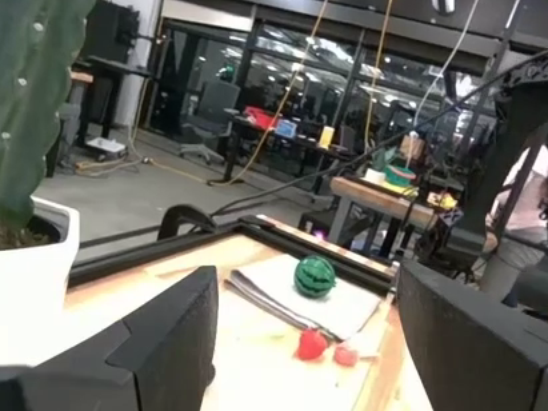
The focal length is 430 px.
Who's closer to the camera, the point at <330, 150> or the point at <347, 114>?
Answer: the point at <330, 150>
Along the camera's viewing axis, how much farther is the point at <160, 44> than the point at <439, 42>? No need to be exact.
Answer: roughly 2ft
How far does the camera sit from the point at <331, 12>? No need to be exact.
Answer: roughly 15ft
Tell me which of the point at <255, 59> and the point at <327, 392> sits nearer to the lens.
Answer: the point at <327, 392>
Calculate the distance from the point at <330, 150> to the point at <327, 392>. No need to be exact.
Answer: roughly 12ft
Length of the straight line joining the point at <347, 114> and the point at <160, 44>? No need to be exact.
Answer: roughly 8ft
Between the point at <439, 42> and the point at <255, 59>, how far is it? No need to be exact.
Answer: roughly 6ft
